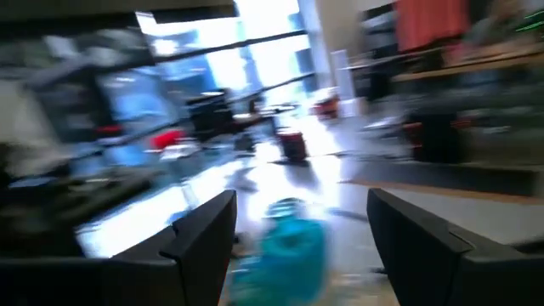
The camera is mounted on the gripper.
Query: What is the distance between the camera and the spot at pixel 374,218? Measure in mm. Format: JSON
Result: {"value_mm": 98}
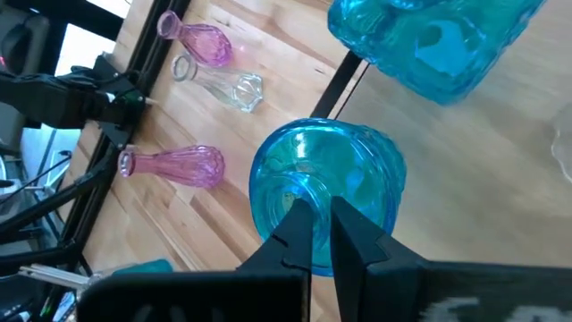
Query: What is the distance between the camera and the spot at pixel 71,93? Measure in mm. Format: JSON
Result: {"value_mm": 466}
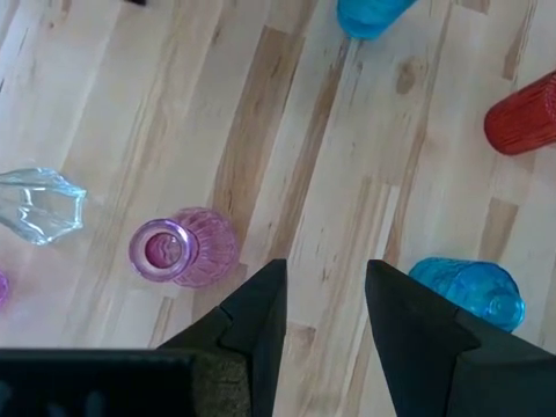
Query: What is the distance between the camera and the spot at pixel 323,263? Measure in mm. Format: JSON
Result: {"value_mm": 355}
